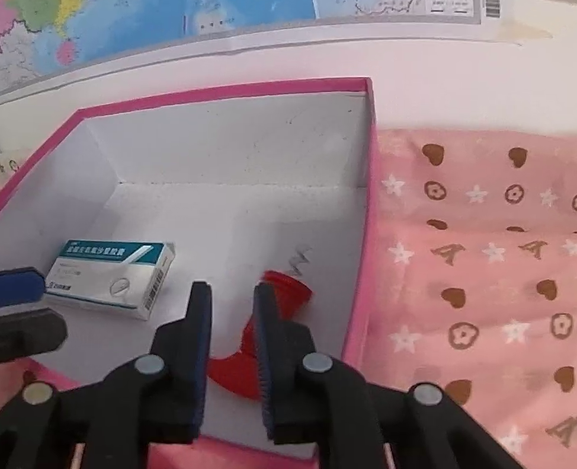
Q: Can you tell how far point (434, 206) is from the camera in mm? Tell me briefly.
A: Roughly 297 mm from the viewpoint.
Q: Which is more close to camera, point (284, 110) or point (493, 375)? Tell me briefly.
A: I'd say point (493, 375).
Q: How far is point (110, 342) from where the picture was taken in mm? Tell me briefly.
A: Somewhere near 248 mm.
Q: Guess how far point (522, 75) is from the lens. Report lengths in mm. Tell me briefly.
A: It's roughly 232 mm from the lens.
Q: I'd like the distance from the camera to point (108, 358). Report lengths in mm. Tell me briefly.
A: Around 239 mm.
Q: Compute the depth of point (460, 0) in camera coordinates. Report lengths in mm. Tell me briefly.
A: Estimated at 207 mm.
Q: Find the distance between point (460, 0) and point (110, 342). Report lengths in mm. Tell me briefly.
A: Approximately 368 mm.
